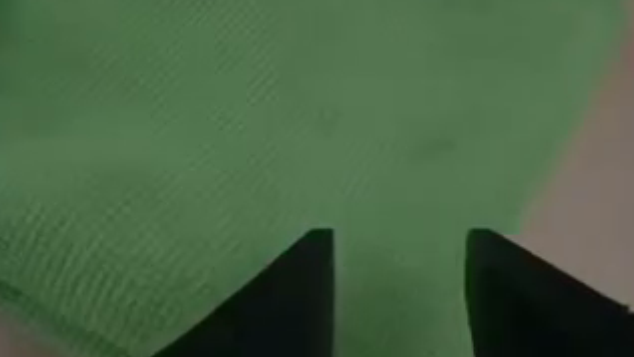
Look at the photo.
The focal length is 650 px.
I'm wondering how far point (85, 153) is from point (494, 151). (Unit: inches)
4.3 in.
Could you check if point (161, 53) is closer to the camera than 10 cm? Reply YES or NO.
NO.
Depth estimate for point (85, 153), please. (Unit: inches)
5.6 in.
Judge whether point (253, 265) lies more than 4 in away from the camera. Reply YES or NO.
YES.
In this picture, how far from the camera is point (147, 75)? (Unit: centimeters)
15.5 cm.
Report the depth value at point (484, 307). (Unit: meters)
0.093 m.
